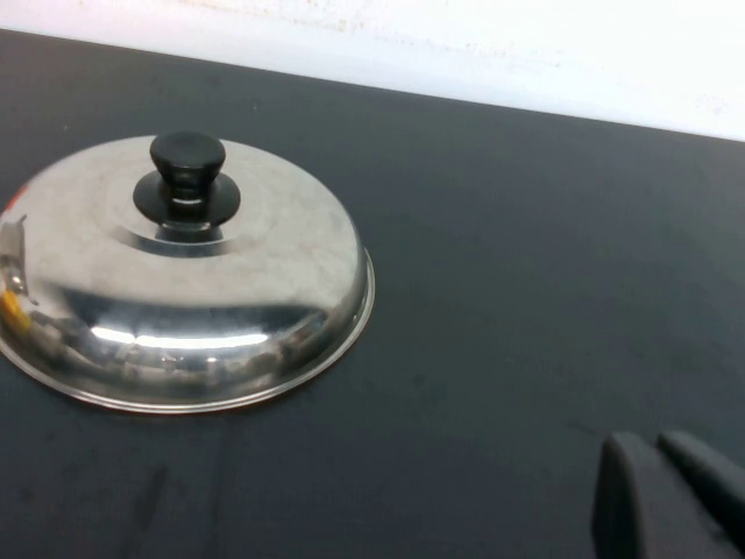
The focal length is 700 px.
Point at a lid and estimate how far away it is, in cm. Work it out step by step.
Location: (181, 274)
Edge pixels: (187, 133), (187, 412)
Size in pixels = 412 - 133 = 279 px
True size: about 14.9 cm
Depth = focal length * true size / size in pixels = 700 * 14.9 / 279 = 37.4 cm
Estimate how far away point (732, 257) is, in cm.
53.7
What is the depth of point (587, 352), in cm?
42.5
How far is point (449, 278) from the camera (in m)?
0.453
